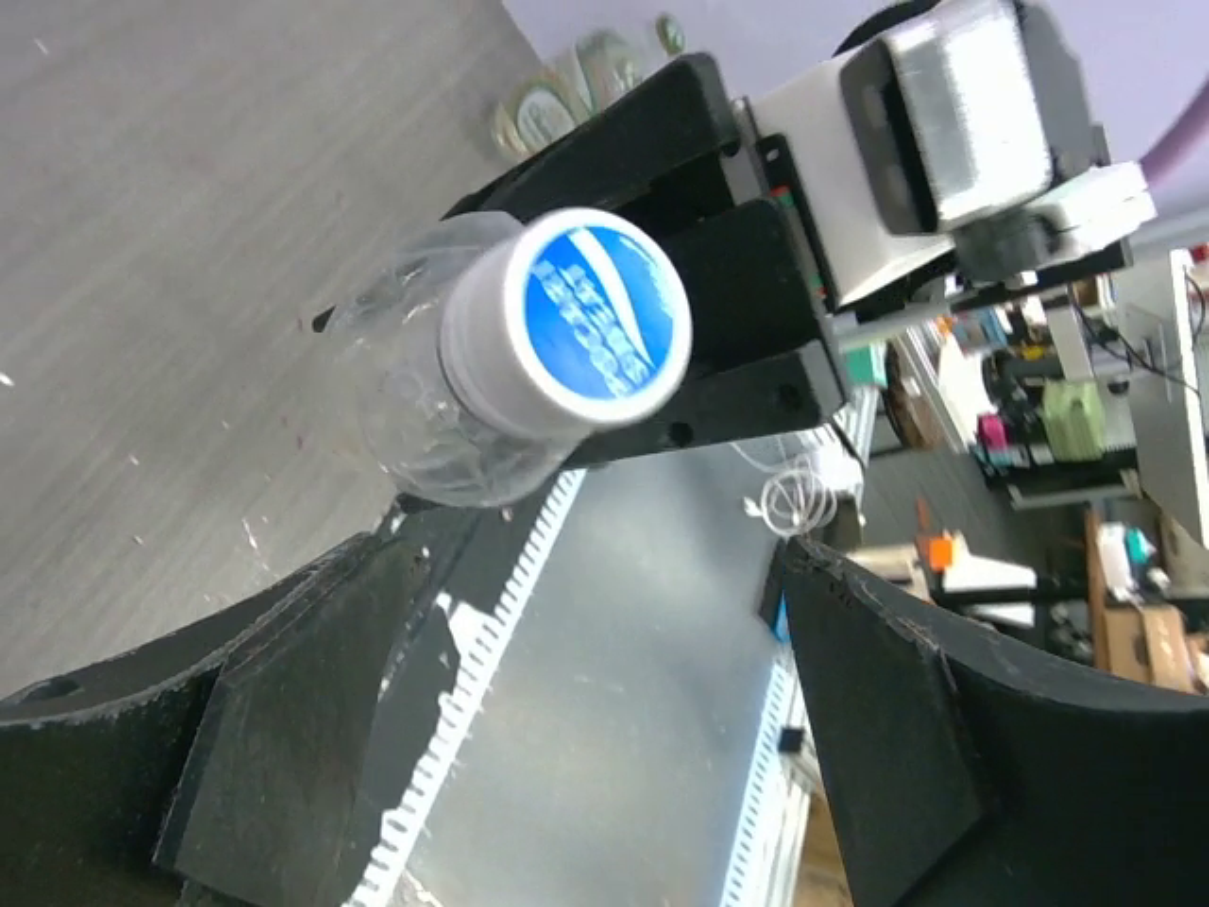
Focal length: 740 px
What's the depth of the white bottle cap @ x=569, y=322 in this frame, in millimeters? Maybe 98 millimeters.
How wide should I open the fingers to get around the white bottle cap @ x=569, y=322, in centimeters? Roughly 3.6 centimeters.
